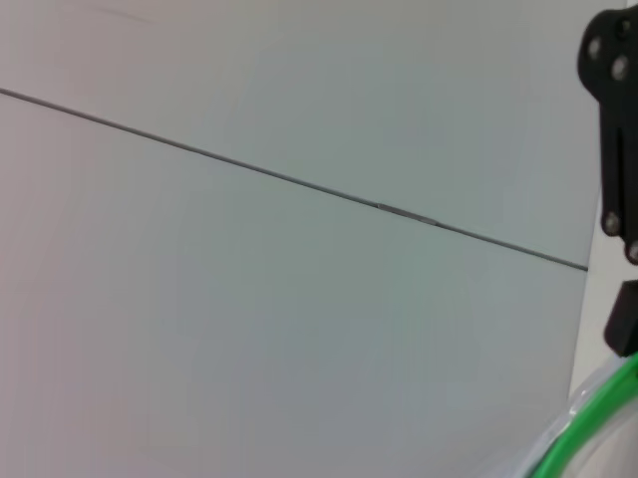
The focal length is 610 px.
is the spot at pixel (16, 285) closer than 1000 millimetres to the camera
yes
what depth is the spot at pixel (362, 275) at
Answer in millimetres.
427
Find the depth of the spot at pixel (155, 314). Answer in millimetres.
419
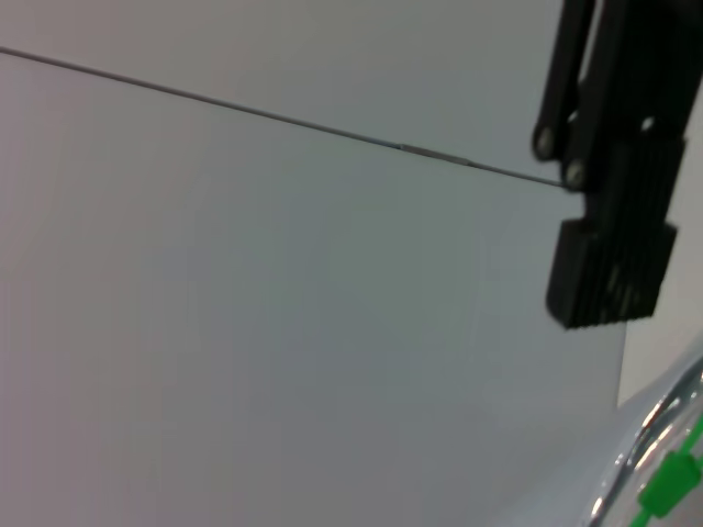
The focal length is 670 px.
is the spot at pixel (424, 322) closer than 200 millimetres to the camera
no
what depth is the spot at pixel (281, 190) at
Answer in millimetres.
417
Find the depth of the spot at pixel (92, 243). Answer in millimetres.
411
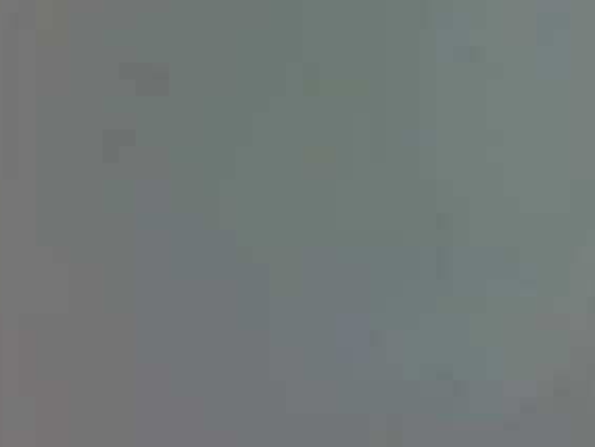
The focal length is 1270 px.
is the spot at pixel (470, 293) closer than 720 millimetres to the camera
yes
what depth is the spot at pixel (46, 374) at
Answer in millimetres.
373
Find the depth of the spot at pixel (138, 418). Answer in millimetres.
376
